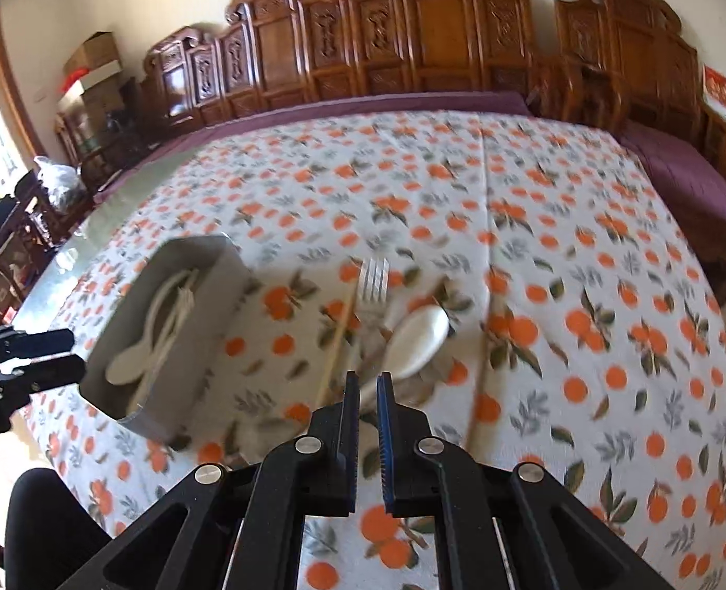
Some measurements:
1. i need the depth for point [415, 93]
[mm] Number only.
1033
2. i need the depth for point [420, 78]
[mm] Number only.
1029
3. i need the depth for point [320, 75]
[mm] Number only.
1126
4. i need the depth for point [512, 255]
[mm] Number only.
287
